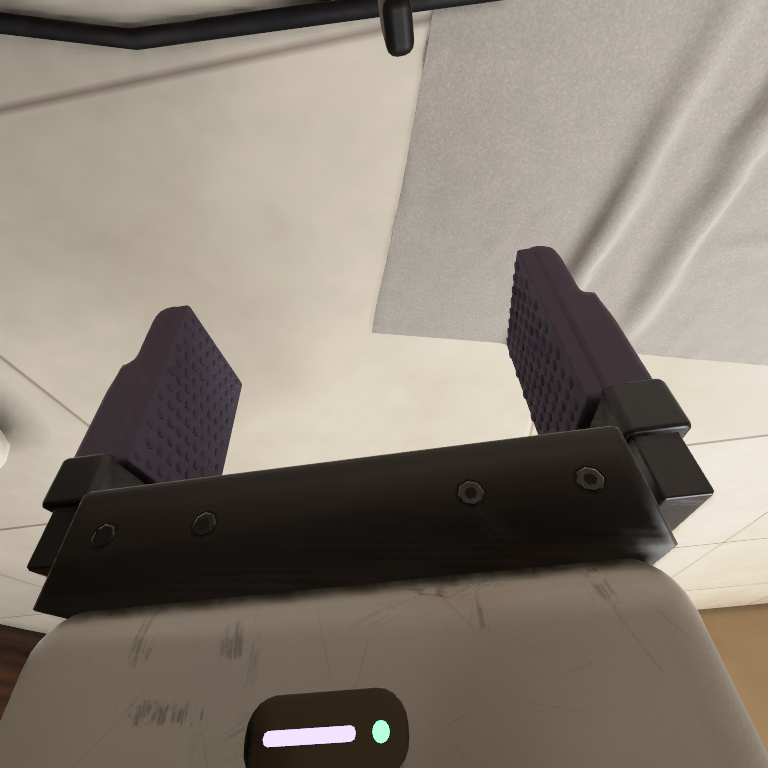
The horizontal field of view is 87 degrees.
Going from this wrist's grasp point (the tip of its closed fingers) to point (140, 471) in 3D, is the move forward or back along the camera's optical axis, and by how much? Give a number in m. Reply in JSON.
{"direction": "back", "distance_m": 0.039}

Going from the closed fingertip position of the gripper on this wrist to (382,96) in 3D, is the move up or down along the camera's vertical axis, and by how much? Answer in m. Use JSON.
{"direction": "up", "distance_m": 0.177}

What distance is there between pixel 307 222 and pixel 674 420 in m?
0.33

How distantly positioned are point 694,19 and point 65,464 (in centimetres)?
39.5

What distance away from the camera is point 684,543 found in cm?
108.7

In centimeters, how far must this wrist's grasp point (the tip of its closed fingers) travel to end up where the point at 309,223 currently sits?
24.7

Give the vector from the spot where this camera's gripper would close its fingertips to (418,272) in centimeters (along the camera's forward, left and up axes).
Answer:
(25.3, -4.0, 8.7)

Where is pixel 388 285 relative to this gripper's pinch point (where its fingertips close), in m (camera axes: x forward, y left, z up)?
(0.262, -0.012, 0.077)

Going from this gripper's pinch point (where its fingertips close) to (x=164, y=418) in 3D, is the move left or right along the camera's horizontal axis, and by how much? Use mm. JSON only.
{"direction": "left", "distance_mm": 47}

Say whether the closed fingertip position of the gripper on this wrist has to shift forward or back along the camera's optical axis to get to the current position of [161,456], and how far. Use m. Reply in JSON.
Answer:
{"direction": "back", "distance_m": 0.033}

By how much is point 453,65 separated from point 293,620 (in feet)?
1.06

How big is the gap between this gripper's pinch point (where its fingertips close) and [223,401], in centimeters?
5.0

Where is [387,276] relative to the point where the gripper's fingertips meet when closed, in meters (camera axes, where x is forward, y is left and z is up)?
(0.254, -0.011, 0.083)

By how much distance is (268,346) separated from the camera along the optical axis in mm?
446

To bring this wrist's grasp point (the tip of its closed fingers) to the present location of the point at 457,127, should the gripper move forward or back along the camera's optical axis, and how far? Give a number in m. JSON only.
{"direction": "forward", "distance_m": 0.161}

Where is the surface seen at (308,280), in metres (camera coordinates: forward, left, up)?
(0.384, 0.072, 0.098)

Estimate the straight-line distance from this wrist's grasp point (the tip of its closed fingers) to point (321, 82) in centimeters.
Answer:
22.9

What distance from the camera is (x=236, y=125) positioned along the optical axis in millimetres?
283

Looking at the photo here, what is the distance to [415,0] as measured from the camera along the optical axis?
0.23 meters

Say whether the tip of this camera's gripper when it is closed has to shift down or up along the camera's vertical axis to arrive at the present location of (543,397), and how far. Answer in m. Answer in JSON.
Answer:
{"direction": "down", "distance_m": 0.022}
